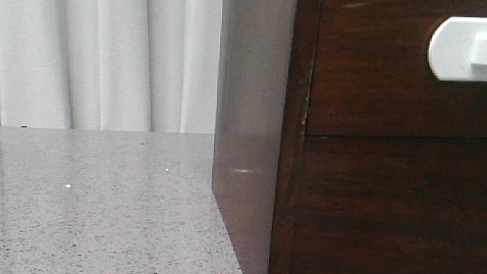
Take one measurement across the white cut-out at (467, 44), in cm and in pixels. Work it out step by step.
True span ≈ 3.0 cm
Opposite edges: (466, 80), (468, 17)
Span in pixels = sqrt((468 - 466)^2 + (80 - 17)^2) = 63 px
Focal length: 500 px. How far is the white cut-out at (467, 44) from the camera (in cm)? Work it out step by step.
Distance from the camera = focal length * true span / span in pixels = 500 * 3.0 / 63 = 23.8 cm
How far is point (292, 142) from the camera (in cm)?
25.9
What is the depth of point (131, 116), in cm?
75.2
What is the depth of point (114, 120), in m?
0.755
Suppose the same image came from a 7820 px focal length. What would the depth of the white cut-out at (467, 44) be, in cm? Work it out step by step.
Distance from the camera = focal length * true span / span in pixels = 7820 * 3.0 / 63 = 372.4 cm
